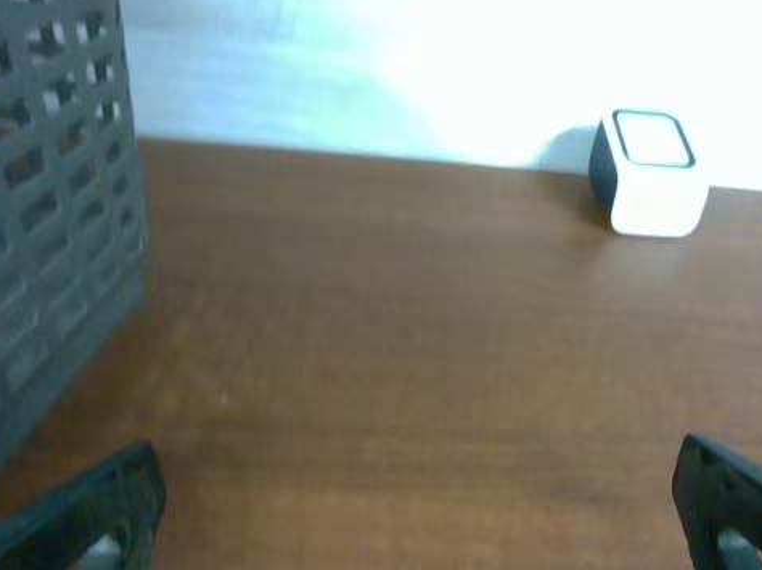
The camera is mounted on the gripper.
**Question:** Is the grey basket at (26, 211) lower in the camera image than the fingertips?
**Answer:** no

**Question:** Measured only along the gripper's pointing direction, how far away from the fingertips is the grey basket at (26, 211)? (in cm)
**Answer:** approx. 16.4 centimeters

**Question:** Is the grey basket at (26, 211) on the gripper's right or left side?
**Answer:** left

